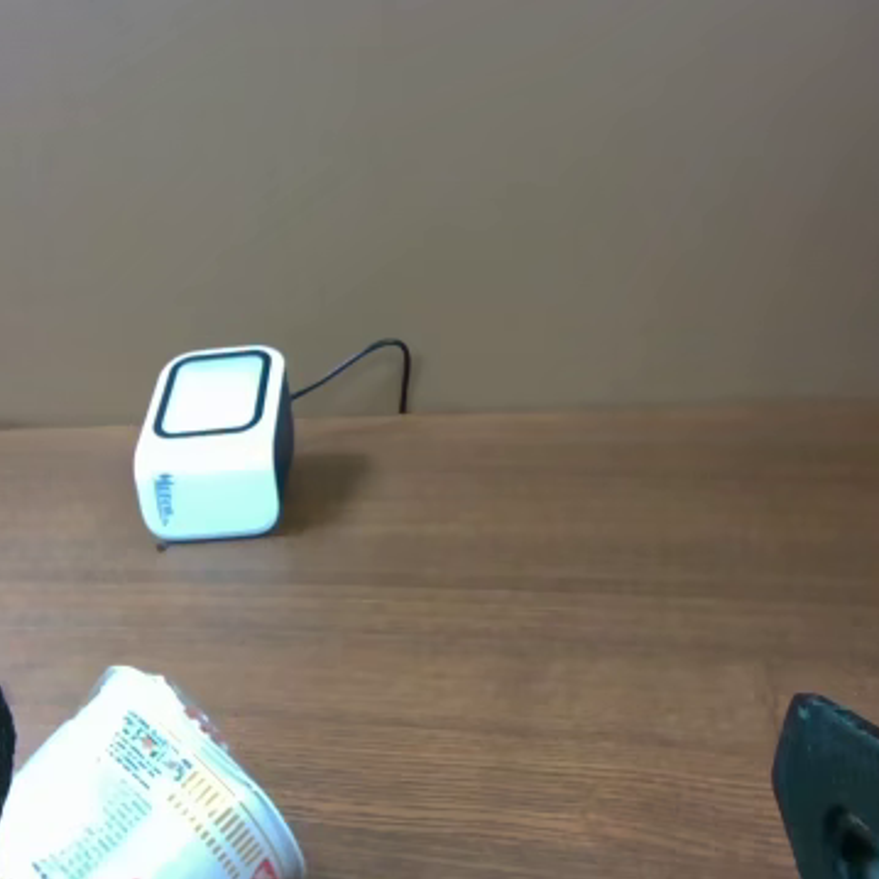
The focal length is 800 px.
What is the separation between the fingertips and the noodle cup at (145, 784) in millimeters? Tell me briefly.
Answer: Around 167 millimeters, I'd say.
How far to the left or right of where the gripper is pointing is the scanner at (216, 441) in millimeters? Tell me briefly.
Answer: Approximately 112 millimeters left.
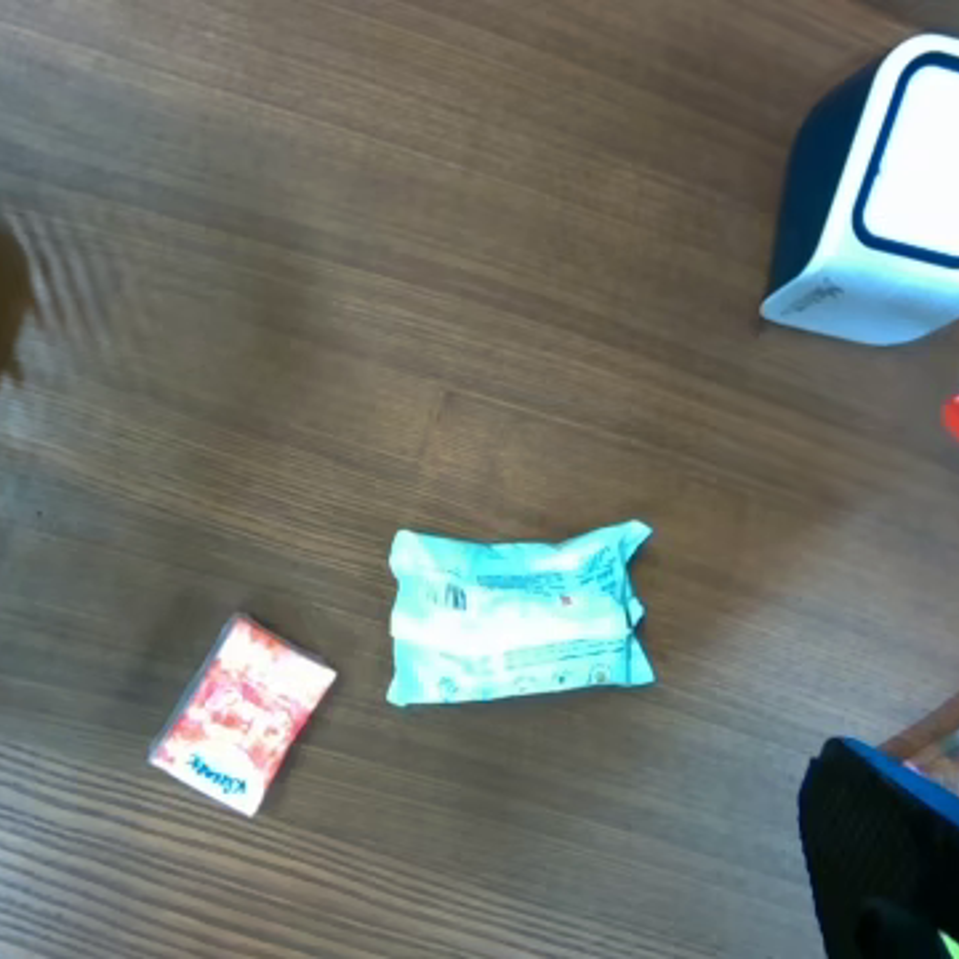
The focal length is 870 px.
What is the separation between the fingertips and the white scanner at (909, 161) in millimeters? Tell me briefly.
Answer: Around 415 millimeters, I'd say.
